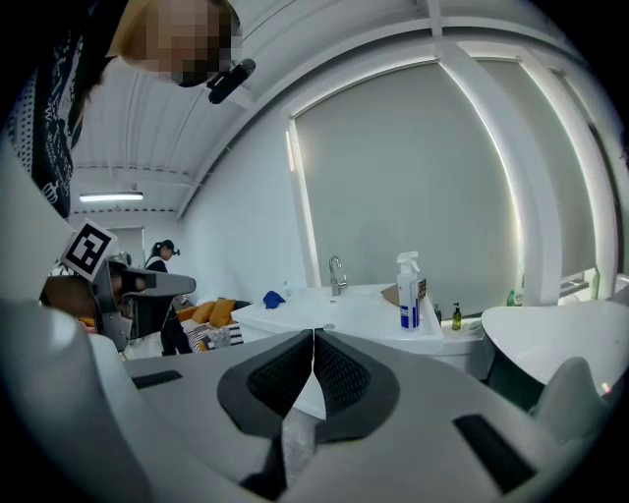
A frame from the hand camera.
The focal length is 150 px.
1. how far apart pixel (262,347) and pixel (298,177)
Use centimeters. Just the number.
136.4
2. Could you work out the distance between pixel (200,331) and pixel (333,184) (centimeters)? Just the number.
216.4
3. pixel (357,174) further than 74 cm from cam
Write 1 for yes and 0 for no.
1
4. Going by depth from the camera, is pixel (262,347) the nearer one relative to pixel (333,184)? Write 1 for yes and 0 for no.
1
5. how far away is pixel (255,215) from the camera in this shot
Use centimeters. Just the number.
137.9
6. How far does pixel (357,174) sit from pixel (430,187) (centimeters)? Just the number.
52.6
